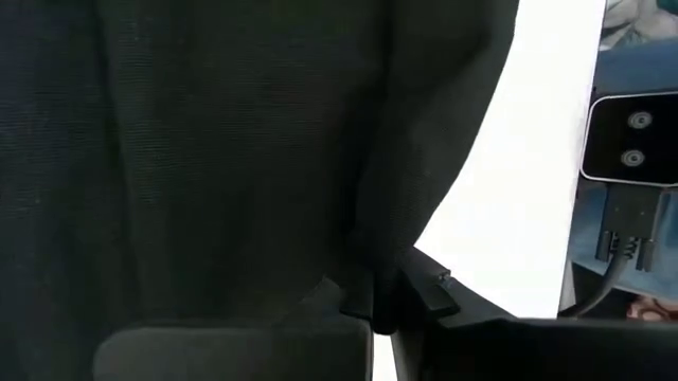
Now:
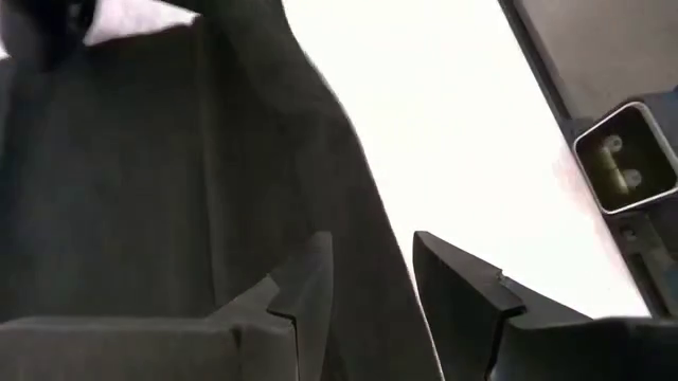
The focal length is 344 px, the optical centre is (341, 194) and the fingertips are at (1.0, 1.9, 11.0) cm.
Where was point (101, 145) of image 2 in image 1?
out of view
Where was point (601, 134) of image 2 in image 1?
[634, 107]
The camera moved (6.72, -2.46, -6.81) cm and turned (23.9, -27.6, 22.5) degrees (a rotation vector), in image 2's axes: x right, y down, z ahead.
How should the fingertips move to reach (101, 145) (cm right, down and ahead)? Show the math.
In image 1: out of view, so can't triangulate
Depth ≈ 19.4 cm
Right of the camera ≈ -13.8 cm
Down from the camera ≈ -2.8 cm
From the fingertips = (right, down, depth) − fingertips = (-13.8, -2.8, 19.4) − (1.0, 1.9, 11.0) = (-14.8, -4.7, 8.4) cm
Would the fingertips close on that exact spot? no
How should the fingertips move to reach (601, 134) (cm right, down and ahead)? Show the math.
In image 1: (634, 107)
Lens distortion: small
Without the rotation = (634, 107) rotated by (-23.9, 27.6, -22.5) degrees = (978, 22)
Shift in x = 978 − 601 = 377 px
Pixels from centre = 978 − 341 = 637 px
Depth = (focal length × move right − pixels from centre × move ahead) / shift = (344 × 6.72 − 637 × (-6.81)) / 377 = (2311.68 − (-4337.97)) / 377 = 6649.65 / 377 = 17.6 cm
Right of the camera ≈ 13.5 cm
Down from the camera ≈ -3.1 cm
From the fingertips = (right, down, depth) − fingertips = (13.5, -3.1, 17.6) − (1.0, 1.9, 11.0) = (12.5, -5.0, 6.6) cm
Would the fingertips close on that exact spot? no
